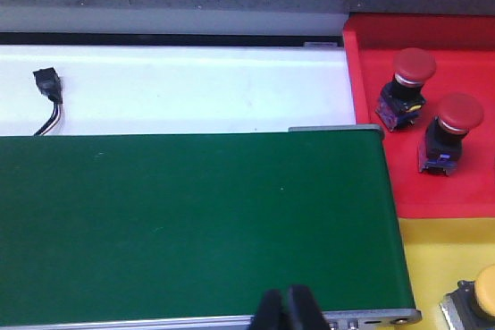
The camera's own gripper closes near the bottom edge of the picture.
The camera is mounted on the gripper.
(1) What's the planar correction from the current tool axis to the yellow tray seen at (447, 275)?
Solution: Right by 13.4 centimetres, down by 11.9 centimetres.
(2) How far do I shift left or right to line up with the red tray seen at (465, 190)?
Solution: Right by 16.6 centimetres.
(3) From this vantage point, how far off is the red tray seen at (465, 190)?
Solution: 41.7 centimetres.
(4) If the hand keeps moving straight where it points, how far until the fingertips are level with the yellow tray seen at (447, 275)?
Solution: 23.3 centimetres.
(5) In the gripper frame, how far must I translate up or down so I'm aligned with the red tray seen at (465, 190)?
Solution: Down by 6.5 centimetres.
